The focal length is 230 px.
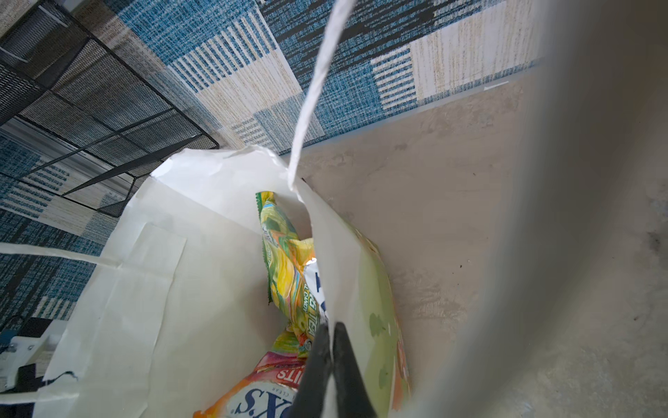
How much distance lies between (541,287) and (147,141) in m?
0.774

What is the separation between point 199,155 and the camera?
0.197 meters

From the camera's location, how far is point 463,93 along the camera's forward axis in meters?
0.444

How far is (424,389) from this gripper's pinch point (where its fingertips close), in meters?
0.243

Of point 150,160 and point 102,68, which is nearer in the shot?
point 102,68

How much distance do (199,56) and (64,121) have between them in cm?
38.1

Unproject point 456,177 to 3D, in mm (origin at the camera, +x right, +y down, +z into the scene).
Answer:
(197, -42, 364)

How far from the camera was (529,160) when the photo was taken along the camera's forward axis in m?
0.333

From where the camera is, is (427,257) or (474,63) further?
(474,63)

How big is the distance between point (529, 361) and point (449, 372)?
78 mm

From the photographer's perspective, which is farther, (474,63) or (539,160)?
(474,63)

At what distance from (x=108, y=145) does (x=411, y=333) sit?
75.9cm

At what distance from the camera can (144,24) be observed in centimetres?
38.9

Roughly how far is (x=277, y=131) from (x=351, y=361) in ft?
1.782

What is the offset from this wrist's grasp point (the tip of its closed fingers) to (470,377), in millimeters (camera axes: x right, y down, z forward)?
(151, 121, 157)

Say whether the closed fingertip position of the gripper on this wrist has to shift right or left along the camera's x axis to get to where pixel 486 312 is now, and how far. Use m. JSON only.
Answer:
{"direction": "right", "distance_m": 0.183}

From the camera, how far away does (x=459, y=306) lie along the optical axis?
28.6cm

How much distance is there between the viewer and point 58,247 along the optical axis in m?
0.575

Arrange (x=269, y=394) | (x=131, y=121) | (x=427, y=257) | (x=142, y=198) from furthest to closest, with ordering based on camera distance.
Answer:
(x=131, y=121) → (x=427, y=257) → (x=142, y=198) → (x=269, y=394)

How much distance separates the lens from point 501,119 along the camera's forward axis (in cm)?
38.1

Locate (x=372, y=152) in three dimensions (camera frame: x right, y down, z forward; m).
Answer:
(0.082, -0.098, 0.459)

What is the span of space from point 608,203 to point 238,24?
0.564m

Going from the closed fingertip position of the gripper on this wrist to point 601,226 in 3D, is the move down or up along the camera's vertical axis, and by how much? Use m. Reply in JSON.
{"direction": "up", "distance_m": 0.029}

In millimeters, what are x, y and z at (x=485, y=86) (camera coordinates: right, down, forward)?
(286, -206, 432)

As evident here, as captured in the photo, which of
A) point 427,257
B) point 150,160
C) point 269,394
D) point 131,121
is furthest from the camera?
point 150,160

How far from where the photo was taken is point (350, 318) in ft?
0.349

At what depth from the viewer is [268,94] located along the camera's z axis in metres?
0.486
